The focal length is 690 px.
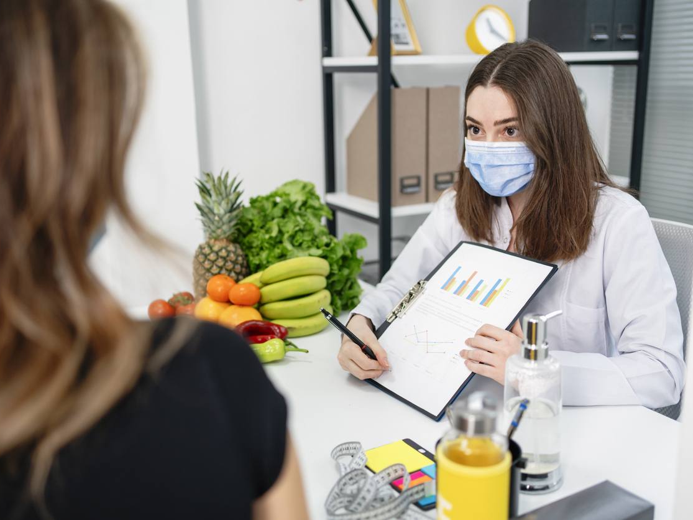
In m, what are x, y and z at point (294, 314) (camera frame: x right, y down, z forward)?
(-0.12, 0.13, 1.59)

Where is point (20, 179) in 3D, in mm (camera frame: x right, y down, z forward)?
(-228, -56, 479)

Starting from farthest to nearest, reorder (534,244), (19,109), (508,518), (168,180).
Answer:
(168,180)
(534,244)
(508,518)
(19,109)

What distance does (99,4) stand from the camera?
52 cm

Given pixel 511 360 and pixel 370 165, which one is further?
pixel 370 165

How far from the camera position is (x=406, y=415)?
1168mm

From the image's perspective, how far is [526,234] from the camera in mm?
1459

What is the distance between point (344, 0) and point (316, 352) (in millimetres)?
1750

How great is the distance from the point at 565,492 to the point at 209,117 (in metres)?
2.07

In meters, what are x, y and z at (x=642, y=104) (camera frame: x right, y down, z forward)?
(1.21, -0.64, 2.82)

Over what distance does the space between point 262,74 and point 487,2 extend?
108 centimetres

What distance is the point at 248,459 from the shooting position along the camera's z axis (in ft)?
1.86

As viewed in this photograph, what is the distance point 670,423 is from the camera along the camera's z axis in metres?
1.13

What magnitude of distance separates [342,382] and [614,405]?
19.2 inches

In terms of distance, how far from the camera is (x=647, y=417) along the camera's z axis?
3.78 feet

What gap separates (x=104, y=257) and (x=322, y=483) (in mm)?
1602

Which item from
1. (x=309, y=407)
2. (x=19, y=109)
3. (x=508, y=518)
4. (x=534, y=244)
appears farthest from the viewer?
(x=534, y=244)

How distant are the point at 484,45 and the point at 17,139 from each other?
2.49 metres

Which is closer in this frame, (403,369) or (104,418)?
(104,418)

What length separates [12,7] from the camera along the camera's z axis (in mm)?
470

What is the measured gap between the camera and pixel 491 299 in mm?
1244

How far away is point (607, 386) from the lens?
1.18 metres

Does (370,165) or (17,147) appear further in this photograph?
(370,165)
